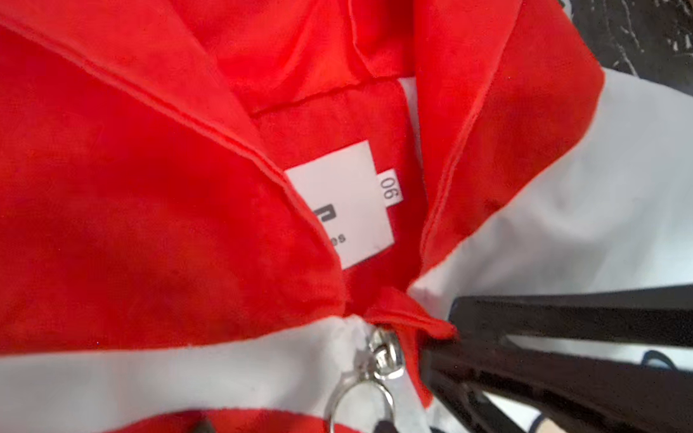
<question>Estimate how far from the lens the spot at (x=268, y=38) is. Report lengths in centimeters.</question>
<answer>Approximately 10.7 cm.</answer>
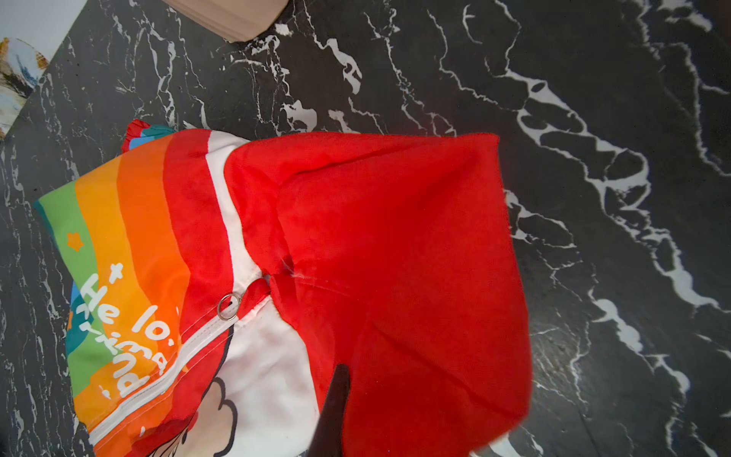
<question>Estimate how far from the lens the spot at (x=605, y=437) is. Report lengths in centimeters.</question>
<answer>Approximately 13.8 cm.</answer>
